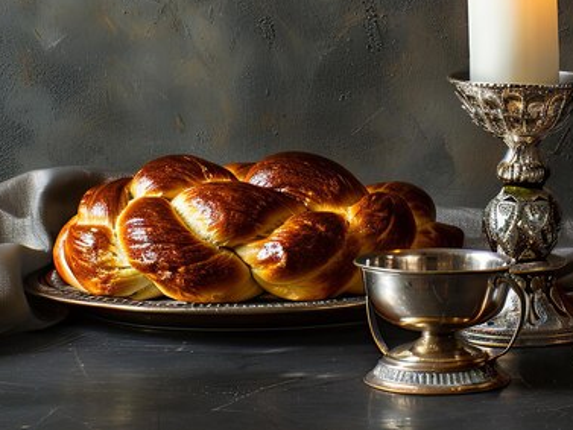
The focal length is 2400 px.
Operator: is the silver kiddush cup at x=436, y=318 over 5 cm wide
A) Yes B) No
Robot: A
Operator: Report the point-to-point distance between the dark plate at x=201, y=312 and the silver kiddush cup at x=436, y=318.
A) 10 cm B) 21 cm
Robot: B
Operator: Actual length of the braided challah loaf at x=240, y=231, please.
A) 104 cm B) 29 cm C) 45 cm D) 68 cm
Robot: B
